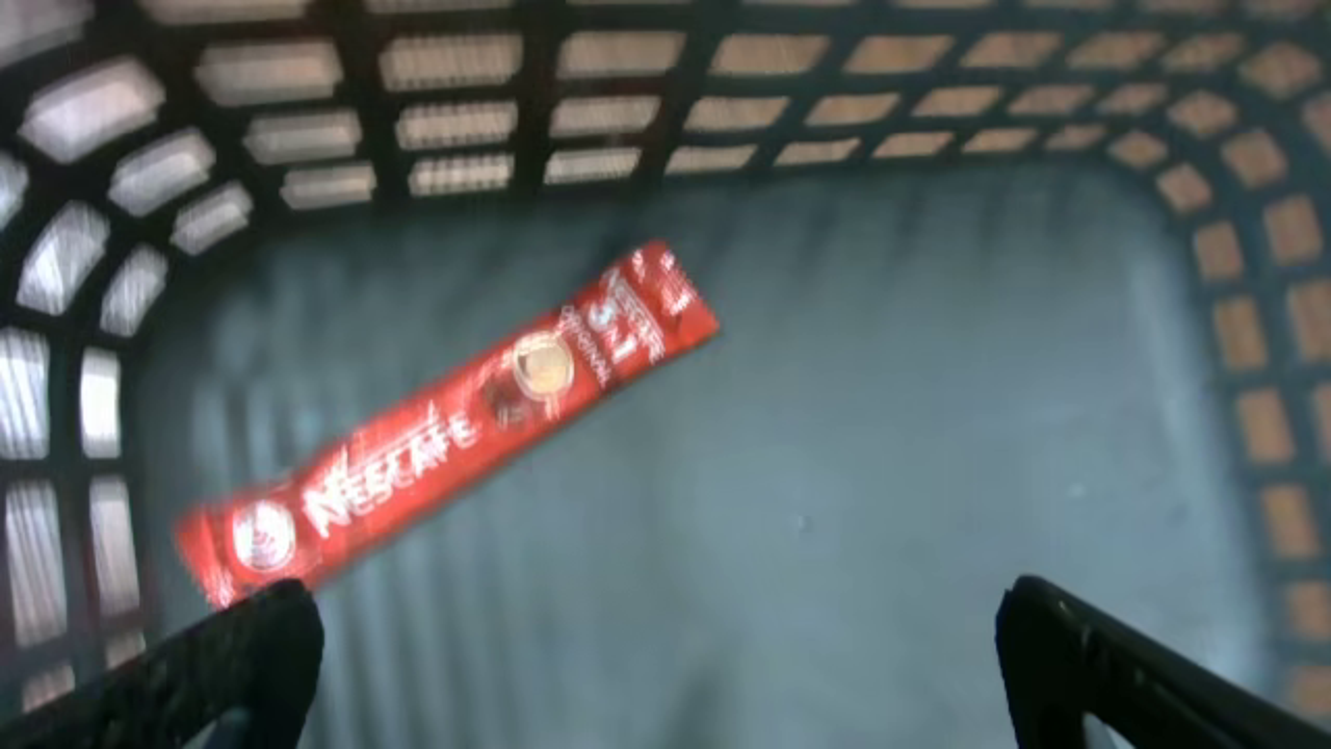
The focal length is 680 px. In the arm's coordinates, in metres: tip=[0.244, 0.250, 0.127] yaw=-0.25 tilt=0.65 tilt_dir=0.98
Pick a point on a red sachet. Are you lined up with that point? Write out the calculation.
Red sachet: at (302, 523)
Where the gripper would land if lowered vertically: (568, 543)
Error right in the picture ≈ -0.070 m
Error up in the picture ≈ 0.007 m
Picture right, in the arm's axes = (cos(yaw), sin(yaw)) = (cos(-0.25), sin(-0.25)) = (0.969, -0.247)
Picture up, in the arm's axes = (-sin(yaw), cos(yaw)) = (0.247, 0.969)
Move = error right * picture right + error up * picture up = -0.070 * (0.969, -0.247) + 0.007 * (0.247, 0.969) = (-0.066, 0.024) m
New position = tip + move = (0.244, 0.250) + (-0.066, 0.024) = (0.178, 0.274) m
Length of the move = sqrt((-0.066)^2 + 0.024^2) = 0.070 m
Lined up (within 0.02 m)? 0.070 >= 0.02, so no
